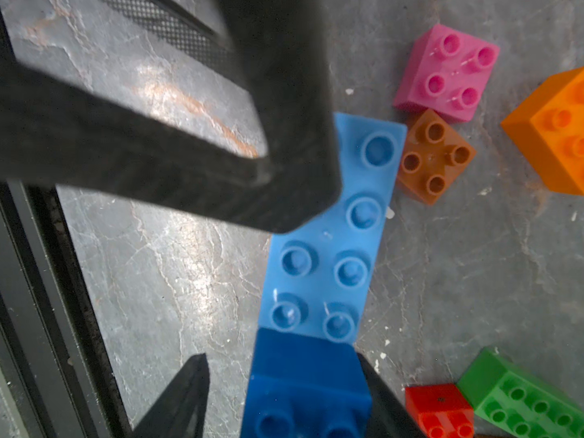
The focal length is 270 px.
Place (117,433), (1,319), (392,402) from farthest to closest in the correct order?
(117,433) > (1,319) > (392,402)

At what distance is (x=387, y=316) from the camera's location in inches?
6.86

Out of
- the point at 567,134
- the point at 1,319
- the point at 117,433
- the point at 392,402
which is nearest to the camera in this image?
the point at 392,402

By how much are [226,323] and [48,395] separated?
0.134 meters

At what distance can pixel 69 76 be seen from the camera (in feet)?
0.452

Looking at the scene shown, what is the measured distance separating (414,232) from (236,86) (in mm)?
126

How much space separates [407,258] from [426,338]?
52 mm

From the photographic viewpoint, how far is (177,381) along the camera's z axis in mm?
78

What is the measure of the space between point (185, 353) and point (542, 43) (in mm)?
258

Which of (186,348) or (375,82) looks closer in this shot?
(375,82)

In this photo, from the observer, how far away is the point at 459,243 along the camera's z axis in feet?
0.542

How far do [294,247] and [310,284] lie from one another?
0.042 feet

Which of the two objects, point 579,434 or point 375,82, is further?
point 579,434

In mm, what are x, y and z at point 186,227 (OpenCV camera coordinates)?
(-62, 4, 158)

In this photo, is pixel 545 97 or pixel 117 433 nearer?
pixel 545 97

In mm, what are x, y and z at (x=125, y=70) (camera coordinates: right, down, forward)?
(-89, -74, 138)

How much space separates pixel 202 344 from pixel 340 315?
12.7 centimetres

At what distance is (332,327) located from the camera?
8.5cm

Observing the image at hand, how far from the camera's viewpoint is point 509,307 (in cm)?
17.5

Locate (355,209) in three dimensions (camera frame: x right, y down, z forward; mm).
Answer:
(18, -3, 78)

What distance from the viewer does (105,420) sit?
0.184 m

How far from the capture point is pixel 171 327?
171 mm

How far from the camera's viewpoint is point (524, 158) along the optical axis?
0.156m
